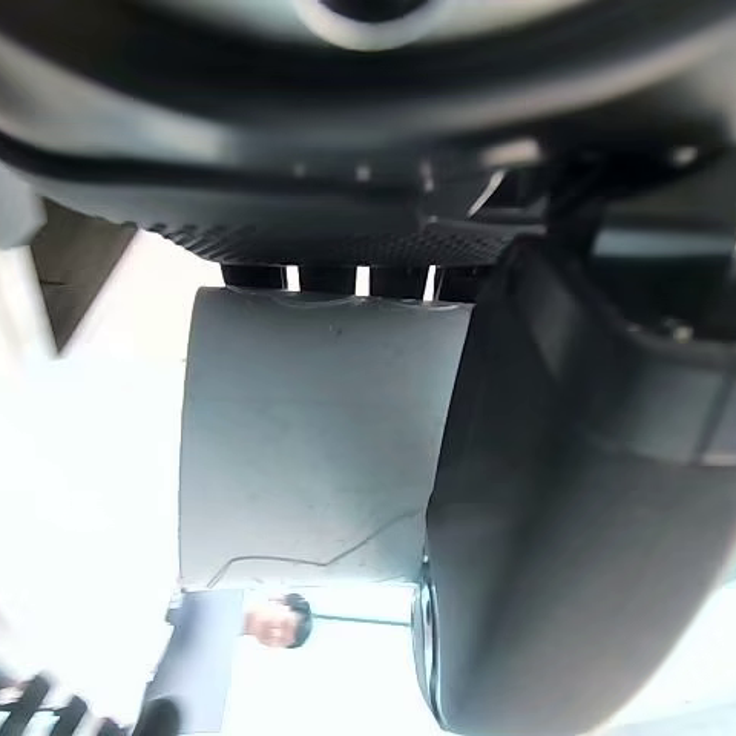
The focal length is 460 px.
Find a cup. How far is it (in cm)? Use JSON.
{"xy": [316, 445], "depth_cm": 9.7}
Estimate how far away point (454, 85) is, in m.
0.04
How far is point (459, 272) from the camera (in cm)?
10.8
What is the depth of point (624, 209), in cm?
4.5
